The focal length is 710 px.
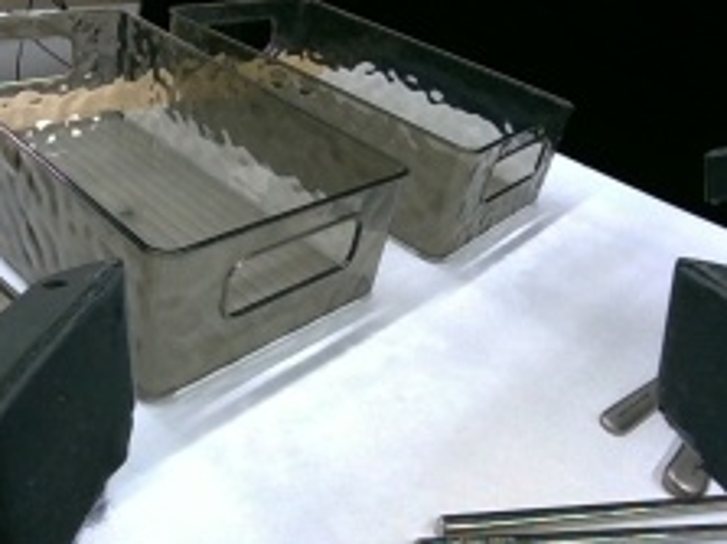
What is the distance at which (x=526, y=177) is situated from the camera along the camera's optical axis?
0.485 m

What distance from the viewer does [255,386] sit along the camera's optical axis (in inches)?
12.35

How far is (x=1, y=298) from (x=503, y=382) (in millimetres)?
231

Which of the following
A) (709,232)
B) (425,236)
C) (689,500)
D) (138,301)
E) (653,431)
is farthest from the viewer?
(709,232)

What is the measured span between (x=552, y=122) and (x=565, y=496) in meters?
0.268

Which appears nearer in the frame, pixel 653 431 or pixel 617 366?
pixel 653 431

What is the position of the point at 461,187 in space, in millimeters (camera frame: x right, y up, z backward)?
(55, 48, -402)

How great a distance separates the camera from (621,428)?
1.115ft

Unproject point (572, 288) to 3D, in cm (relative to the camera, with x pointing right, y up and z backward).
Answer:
(12.9, -1.0, -44.1)

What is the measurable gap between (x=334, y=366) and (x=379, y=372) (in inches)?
0.87

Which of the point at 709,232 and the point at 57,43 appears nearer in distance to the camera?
the point at 57,43

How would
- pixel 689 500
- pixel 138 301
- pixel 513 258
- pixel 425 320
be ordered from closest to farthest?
pixel 138 301 → pixel 689 500 → pixel 425 320 → pixel 513 258

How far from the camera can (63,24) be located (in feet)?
1.460

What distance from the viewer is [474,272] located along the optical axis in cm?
43.4

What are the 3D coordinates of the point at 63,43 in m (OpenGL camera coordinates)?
(-0.197, 0.150, -0.452)

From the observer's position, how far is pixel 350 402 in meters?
0.318

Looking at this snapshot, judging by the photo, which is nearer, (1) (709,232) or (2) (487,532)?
(2) (487,532)

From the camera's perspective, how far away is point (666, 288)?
18.43 inches

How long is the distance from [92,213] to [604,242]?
0.362 metres

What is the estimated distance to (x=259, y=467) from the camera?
0.278 meters

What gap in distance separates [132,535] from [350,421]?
102mm

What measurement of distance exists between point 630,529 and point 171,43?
37.4 cm

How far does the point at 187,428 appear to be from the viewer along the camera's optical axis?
0.286 metres
